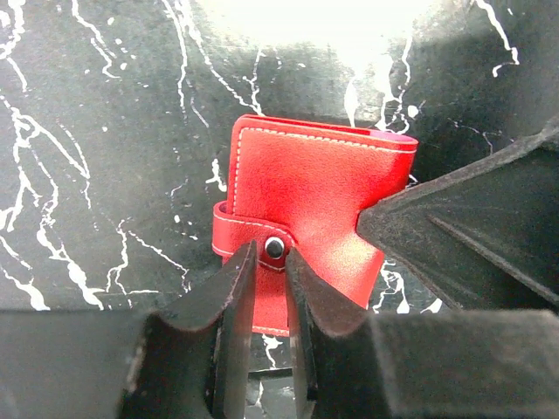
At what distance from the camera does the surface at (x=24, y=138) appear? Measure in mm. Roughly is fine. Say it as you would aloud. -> One hundred fifty-six millimetres.
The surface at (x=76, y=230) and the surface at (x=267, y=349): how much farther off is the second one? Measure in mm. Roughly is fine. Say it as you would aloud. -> Thirty-two millimetres.
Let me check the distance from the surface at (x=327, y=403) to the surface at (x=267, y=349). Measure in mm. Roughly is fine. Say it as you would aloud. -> One hundred sixty-two millimetres.
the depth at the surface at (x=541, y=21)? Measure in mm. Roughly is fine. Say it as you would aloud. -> One hundred thirty millimetres.
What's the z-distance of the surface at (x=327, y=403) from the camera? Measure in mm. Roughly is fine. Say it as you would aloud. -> Fifty-six millimetres.
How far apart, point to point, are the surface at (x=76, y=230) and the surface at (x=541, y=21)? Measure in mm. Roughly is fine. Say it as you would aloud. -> Two hundred twenty-five millimetres.
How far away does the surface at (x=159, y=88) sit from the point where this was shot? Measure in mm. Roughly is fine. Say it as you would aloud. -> One hundred forty-five millimetres.
